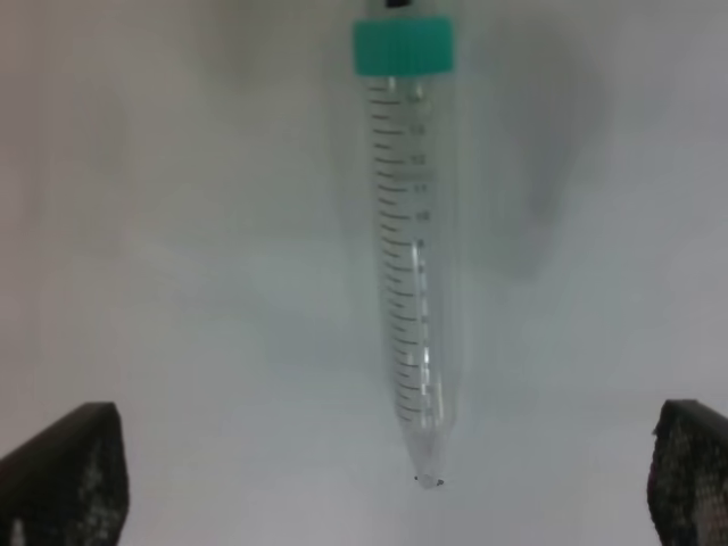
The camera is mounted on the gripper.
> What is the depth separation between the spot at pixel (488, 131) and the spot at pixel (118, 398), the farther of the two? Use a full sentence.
Behind the spot at pixel (488, 131), at a greater camera distance, sits the spot at pixel (118, 398), by 3.5 centimetres.
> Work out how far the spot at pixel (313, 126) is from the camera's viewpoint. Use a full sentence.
The range from the camera to the spot at pixel (313, 126) is 17.0 centimetres.
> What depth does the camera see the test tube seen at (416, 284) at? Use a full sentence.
The distance between the camera and the test tube seen at (416, 284) comes out to 18.1 centimetres.
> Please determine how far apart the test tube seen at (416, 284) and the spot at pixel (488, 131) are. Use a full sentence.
The test tube seen at (416, 284) and the spot at pixel (488, 131) sit about 4.3 centimetres from each other.
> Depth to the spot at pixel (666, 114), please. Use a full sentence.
Seen from the camera, the spot at pixel (666, 114) lies at a depth of 16.2 centimetres.
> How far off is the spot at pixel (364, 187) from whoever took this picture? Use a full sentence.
The camera sees the spot at pixel (364, 187) at a depth of 17.4 centimetres.
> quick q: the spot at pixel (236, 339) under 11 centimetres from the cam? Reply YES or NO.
NO.
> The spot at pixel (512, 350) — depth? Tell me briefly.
The depth of the spot at pixel (512, 350) is 18.5 centimetres.
